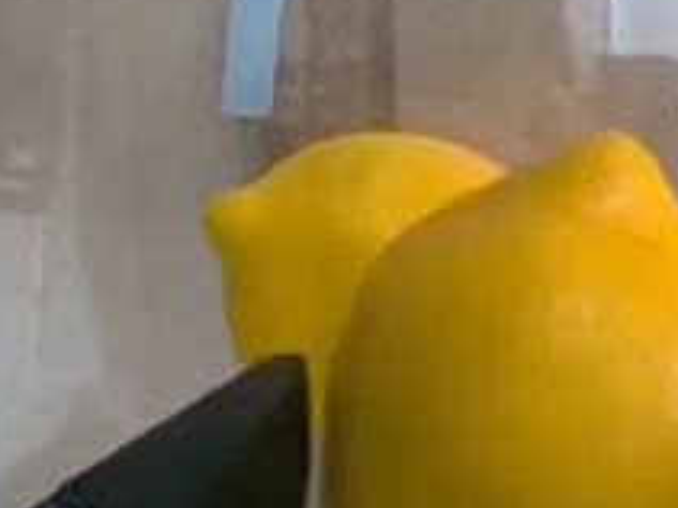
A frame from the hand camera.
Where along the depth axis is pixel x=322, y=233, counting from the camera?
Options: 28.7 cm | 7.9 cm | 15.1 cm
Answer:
15.1 cm
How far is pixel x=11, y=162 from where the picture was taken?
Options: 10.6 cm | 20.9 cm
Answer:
20.9 cm
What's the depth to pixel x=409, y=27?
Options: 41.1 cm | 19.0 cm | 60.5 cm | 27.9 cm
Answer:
19.0 cm
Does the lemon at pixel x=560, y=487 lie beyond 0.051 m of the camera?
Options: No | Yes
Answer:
Yes
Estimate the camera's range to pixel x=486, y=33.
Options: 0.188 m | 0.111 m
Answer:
0.188 m
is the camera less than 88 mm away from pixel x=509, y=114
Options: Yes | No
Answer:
No
